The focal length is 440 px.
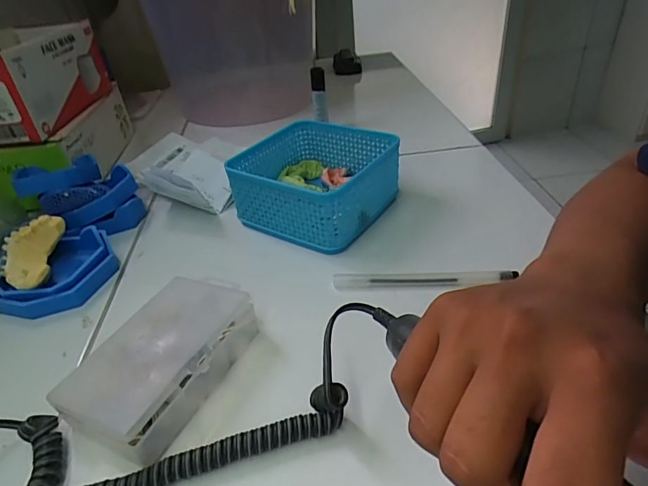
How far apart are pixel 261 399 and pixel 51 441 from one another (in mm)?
121

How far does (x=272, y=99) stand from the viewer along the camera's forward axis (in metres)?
0.764

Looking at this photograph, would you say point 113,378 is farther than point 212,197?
No

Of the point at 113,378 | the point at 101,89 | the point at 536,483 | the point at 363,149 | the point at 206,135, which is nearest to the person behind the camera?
the point at 536,483

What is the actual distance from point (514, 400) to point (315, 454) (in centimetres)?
13.8

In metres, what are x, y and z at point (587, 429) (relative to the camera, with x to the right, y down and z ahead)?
(0.078, 0.055, 0.129)

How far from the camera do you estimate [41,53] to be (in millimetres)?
443

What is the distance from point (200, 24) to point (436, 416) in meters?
0.710

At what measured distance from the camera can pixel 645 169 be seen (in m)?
0.315

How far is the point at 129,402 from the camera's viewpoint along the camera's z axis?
24.3 centimetres

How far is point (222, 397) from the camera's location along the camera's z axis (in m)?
0.284

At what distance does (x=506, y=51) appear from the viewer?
2123 mm

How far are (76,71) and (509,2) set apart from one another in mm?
2088

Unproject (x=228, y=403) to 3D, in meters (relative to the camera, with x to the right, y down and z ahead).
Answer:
(-0.061, 0.104, 0.282)

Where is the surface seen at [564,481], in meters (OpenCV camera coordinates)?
(0.068, 0.068, 0.125)

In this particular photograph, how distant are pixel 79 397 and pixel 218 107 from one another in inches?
26.99

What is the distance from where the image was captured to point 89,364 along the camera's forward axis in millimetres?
273

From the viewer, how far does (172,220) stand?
0.457 meters

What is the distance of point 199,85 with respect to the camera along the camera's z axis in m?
0.783

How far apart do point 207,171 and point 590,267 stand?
0.372m

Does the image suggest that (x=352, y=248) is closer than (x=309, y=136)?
Yes

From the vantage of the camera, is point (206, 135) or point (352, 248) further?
point (206, 135)

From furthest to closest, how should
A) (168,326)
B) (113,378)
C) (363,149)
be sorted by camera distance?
(363,149) > (168,326) > (113,378)
